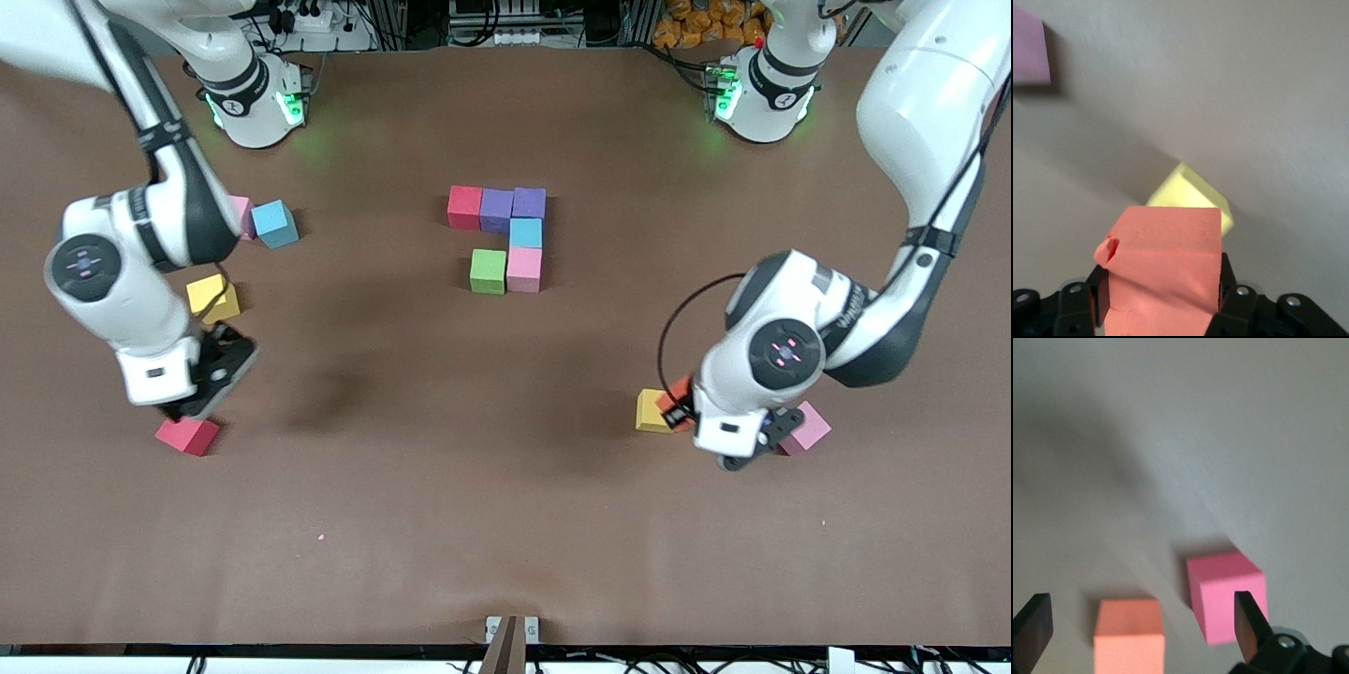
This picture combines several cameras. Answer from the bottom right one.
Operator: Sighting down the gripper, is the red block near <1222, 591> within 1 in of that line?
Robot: no
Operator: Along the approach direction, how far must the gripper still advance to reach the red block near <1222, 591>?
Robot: 9.9 cm
